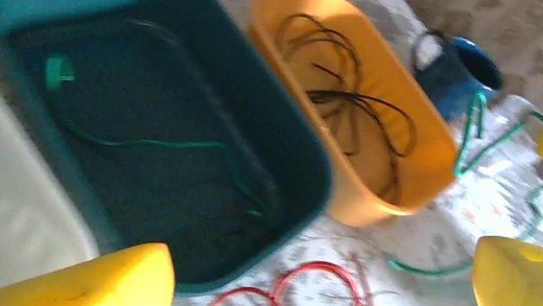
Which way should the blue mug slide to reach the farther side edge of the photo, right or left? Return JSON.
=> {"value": "left"}
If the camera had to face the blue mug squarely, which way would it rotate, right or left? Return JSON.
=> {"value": "right"}
